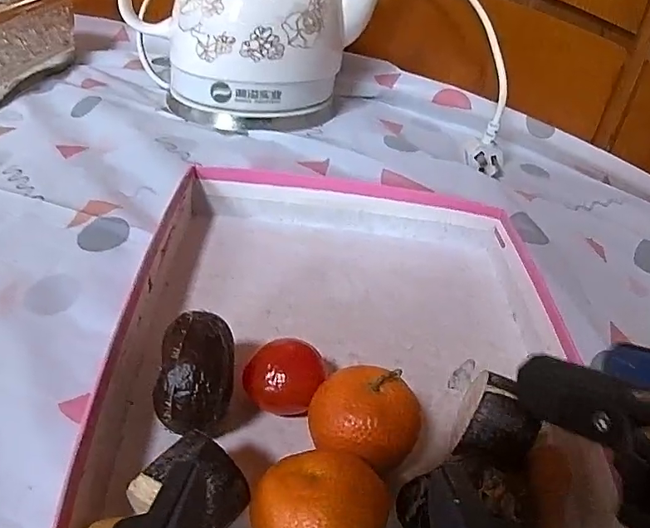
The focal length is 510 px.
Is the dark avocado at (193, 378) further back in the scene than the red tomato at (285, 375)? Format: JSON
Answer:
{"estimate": false}
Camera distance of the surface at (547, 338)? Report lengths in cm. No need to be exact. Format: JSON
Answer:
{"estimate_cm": 23}
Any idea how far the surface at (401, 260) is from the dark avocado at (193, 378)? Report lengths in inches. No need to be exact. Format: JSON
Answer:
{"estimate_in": 6}
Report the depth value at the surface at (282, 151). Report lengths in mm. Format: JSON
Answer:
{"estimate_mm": 371}
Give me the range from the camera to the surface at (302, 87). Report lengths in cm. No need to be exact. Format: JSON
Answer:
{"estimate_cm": 40}
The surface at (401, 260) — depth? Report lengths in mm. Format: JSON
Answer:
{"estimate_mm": 282}
